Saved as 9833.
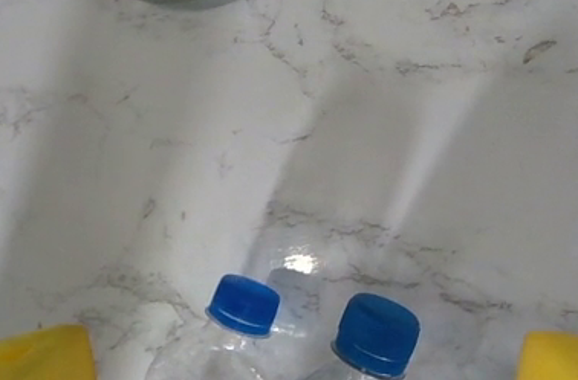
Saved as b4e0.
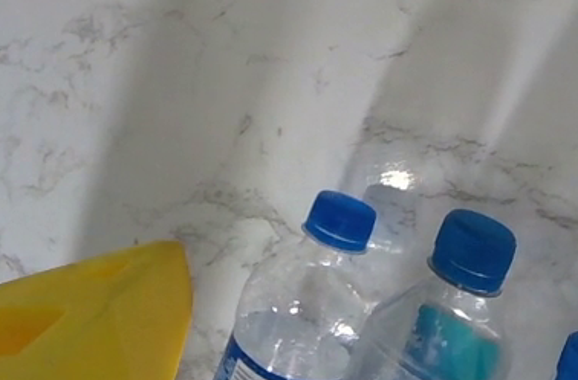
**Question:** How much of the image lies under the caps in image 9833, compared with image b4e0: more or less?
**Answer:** less

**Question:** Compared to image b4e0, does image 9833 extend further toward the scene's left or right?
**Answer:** right

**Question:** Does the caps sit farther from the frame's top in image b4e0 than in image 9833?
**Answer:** no

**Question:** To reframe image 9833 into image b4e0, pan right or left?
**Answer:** left

